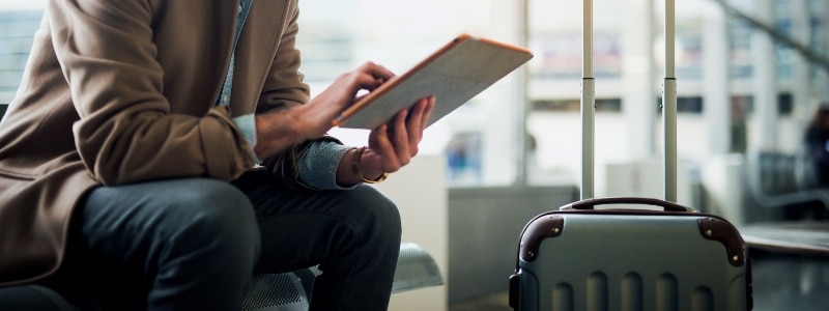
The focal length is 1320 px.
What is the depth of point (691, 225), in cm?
179.2
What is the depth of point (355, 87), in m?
1.60
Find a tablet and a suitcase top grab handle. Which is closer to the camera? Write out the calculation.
Tablet: pixel (438, 81), depth ~ 159.0 cm
Suitcase top grab handle: pixel (627, 201), depth ~ 188.5 cm
Compare the depths: 159.0 < 188.5
Closer to the camera: tablet
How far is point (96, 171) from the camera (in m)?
1.49
